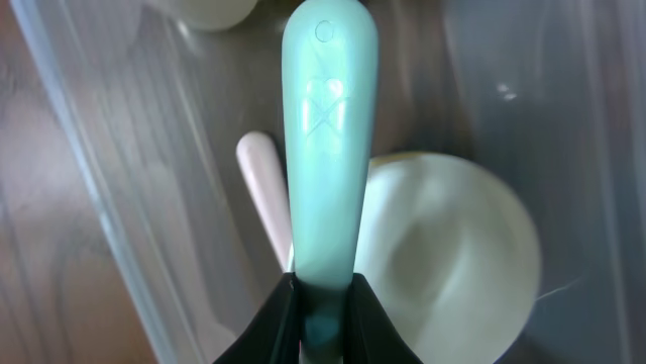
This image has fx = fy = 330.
[request] Depth to the point at (450, 63), please.
1: 20.5 centimetres 2: 34.5 centimetres
[reply] 1
[request] the depth at the point at (198, 309)?
1: 21.2 centimetres 2: 31.3 centimetres
[reply] 1
[request] Would the point at (282, 281) be more than 20 centimetres from the camera in this shot?
1: No 2: Yes
[reply] 1
[request] If you measured from the camera, would the point at (564, 300) or the point at (276, 168) be closer?
1: the point at (564, 300) 2: the point at (276, 168)
[reply] 2
